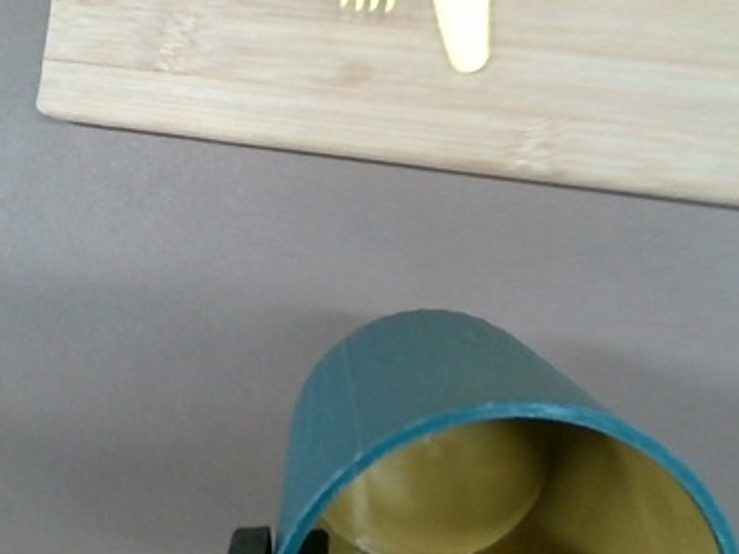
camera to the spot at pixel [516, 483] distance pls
0.221 m

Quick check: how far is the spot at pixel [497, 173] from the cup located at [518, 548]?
0.127 m

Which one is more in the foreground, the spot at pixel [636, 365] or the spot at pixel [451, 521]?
The spot at pixel [451, 521]

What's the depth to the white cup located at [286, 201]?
I don't see the white cup anywhere in the frame.

